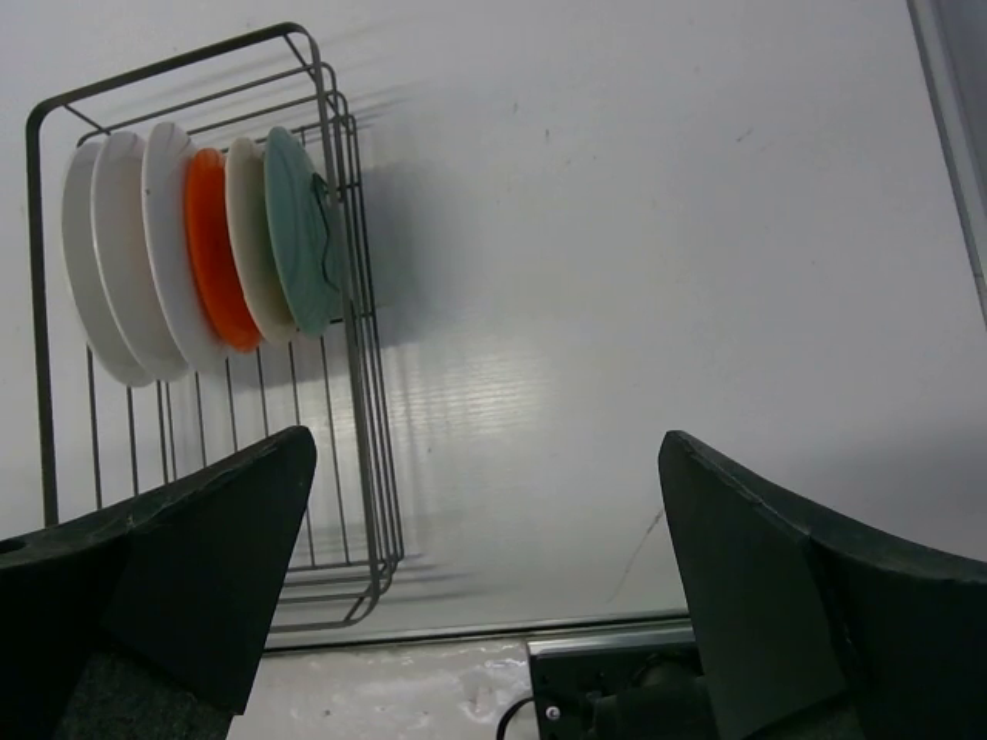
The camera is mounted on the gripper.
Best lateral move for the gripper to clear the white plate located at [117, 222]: right.
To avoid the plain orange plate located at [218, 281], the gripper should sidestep right.
